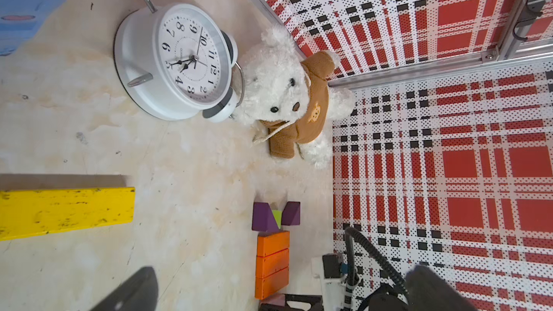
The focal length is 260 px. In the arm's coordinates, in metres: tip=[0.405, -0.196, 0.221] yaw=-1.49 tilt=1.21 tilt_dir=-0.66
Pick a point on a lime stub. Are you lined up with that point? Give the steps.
Lime stub: at (276, 218)
Going straight down, the gripper lands at: (40, 250)
Gap right in the picture ≈ 0.319 m
Gap up in the picture ≈ 0.020 m
Picture right, in the arm's axes = (cos(yaw), sin(yaw)) = (cos(-1.49), sin(-1.49)) = (0.081, -0.997)
Picture up, in the arm's axes = (-sin(yaw), cos(yaw)) = (0.997, 0.081)
Move = gap right · picture right + gap up · picture up = 0.319 · (0.081, -0.997) + 0.020 · (0.997, 0.081) = (0.046, -0.316) m
Target = tip + move = (0.405, -0.196) + (0.046, -0.316) = (0.451, -0.512) m
Distance to move = √(0.046² + (-0.316)²) = 0.319 m
Lined up (within 0.02 m)? 0.319 ≥ 0.02, so no
